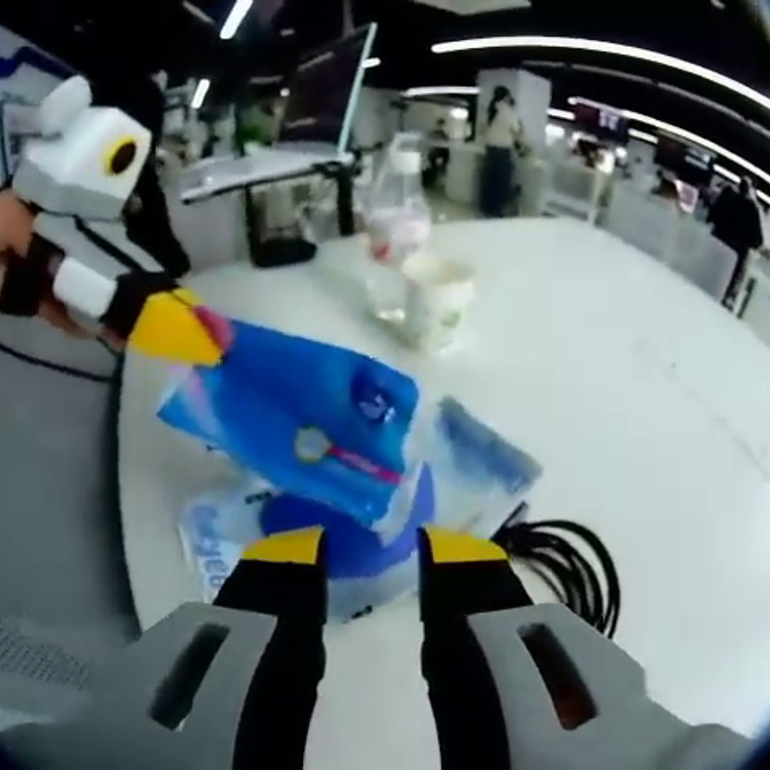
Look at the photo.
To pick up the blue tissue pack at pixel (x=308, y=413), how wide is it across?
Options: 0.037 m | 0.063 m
0.063 m
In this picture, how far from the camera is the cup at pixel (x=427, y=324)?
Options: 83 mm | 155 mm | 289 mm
289 mm
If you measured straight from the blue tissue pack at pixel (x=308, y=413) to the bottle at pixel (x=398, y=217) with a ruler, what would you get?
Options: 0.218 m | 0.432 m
0.218 m
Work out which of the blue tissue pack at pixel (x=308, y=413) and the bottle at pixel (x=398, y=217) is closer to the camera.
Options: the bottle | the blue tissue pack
the blue tissue pack
